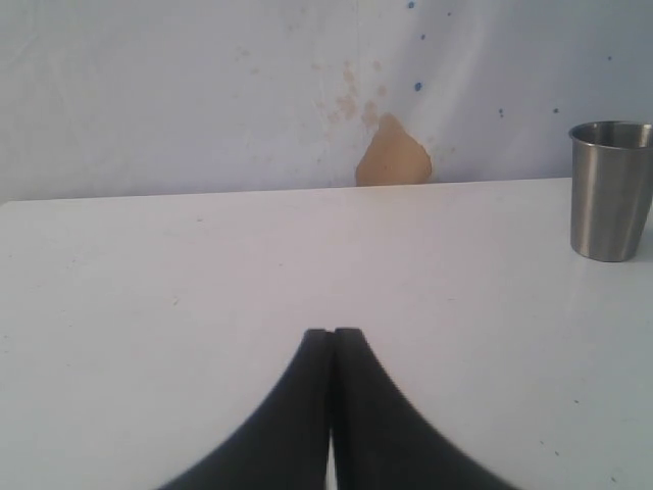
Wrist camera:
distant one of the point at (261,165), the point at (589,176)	The point at (261,165).
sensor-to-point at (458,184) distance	0.72m.
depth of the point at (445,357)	0.39m.
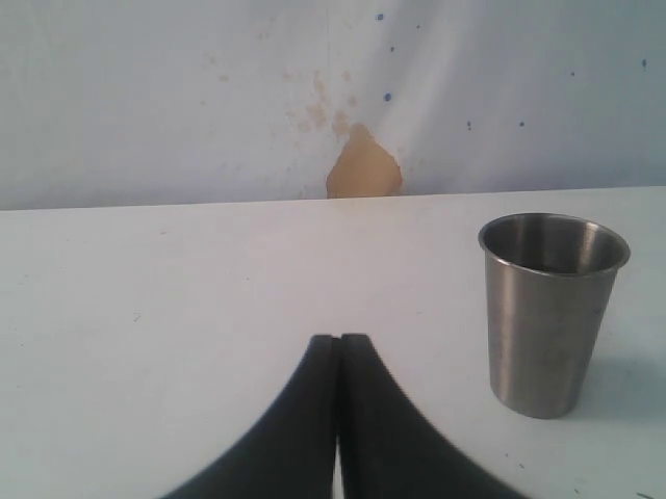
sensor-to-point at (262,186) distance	0.78m.
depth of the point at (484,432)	0.35m.
